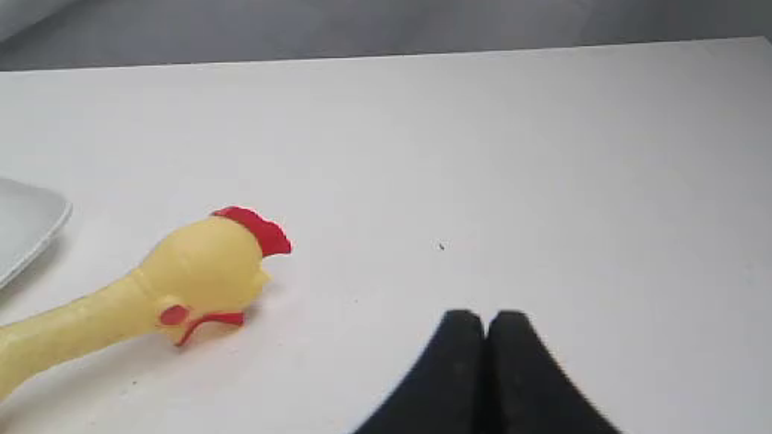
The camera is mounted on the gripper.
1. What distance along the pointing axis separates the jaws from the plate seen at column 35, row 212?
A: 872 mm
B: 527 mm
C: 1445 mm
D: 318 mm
D
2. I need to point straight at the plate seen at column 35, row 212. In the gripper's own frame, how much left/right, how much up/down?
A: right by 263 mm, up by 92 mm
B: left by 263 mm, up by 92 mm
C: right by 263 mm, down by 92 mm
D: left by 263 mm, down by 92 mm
D
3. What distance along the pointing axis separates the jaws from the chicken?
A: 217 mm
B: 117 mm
A
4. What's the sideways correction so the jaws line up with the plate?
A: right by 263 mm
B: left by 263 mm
B
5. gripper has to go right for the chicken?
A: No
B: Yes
A
